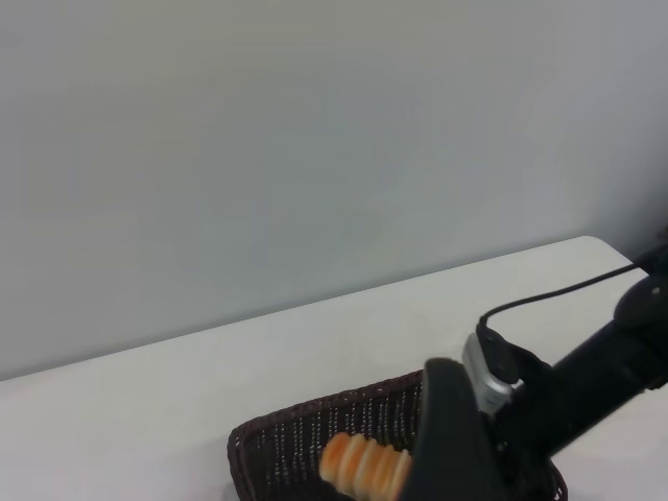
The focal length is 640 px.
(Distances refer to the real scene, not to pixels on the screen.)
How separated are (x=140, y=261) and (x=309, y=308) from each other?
26.4 centimetres

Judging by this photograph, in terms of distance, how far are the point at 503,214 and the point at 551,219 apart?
0.407 ft

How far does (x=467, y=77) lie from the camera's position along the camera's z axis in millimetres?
837

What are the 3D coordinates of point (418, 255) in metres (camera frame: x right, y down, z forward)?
(0.123, -0.005, 1.026)

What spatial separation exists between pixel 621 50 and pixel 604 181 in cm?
25.9

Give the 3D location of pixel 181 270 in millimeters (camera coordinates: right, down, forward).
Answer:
(-209, 17, 834)

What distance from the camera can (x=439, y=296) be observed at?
3.264 ft

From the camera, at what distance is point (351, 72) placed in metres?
0.755

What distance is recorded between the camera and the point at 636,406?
825 mm

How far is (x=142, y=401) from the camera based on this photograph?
790 millimetres

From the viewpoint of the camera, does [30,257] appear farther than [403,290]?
No

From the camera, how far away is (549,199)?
1.087 meters

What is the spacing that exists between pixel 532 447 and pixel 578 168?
71.0cm

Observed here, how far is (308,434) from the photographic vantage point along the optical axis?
0.689 meters

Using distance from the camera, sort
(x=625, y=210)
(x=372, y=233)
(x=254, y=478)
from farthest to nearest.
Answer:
(x=625, y=210), (x=372, y=233), (x=254, y=478)

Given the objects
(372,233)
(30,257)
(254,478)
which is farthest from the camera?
(372,233)

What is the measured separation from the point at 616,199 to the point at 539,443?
0.833 m

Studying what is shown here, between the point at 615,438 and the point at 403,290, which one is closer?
the point at 615,438

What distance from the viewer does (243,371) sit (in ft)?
2.763

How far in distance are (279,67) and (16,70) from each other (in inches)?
10.26

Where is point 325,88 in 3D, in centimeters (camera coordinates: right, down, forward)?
(-1.9, -20.0, 75.2)

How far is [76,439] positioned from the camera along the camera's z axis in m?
0.739
